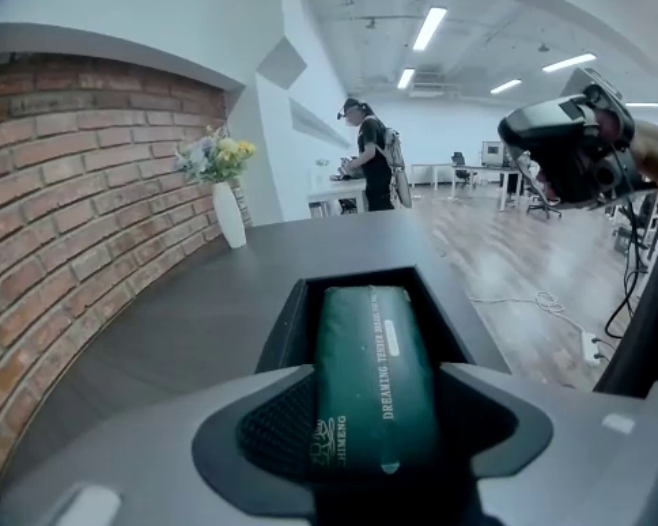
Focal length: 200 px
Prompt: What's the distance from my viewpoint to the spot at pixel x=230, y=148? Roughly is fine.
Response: 23 in

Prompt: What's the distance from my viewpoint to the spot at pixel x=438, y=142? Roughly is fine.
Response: 176 in

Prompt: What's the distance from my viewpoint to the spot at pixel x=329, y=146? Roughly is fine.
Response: 122 in

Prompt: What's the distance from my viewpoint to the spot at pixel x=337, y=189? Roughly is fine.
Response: 63 in

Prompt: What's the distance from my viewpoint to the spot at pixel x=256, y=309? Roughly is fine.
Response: 14 in

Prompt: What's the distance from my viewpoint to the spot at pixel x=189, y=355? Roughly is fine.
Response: 11 in

